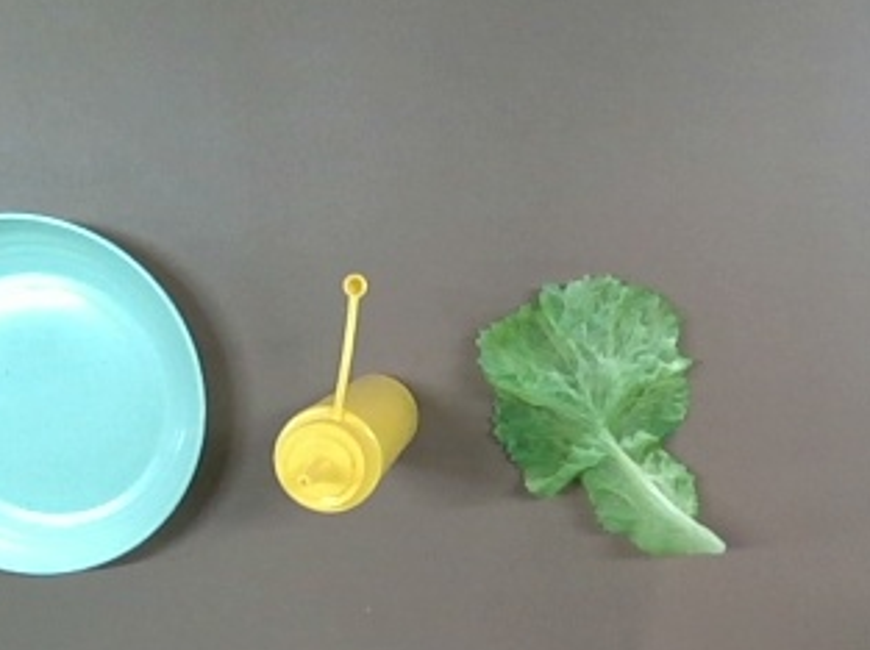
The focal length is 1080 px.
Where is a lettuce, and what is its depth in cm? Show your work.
Pixel: (593, 406)
Edge pixels: (570, 282), (616, 533)
Size in pixels = √((616 - 570)² + (533 - 282)²) = 255 px
Physical size ≈ 14.1 cm
Depth = focal length × physical size / size in pixels = 1080 × 14.1 / 255 = 59.7 cm
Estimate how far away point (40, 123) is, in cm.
58.2
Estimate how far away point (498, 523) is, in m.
0.62
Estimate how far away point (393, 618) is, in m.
0.64
